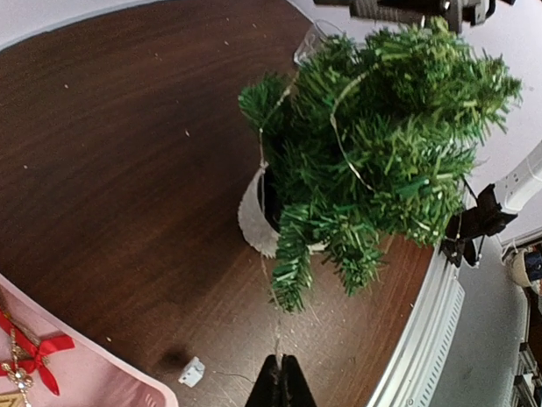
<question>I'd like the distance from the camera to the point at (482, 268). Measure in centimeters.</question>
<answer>58.3 cm</answer>
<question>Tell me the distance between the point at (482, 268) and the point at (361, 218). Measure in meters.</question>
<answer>0.644 m</answer>
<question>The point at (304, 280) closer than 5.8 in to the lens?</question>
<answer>No</answer>
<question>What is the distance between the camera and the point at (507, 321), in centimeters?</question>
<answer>56.9 cm</answer>
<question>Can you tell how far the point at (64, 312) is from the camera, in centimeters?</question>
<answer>21.3 cm</answer>
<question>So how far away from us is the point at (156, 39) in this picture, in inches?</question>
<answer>15.7 in</answer>
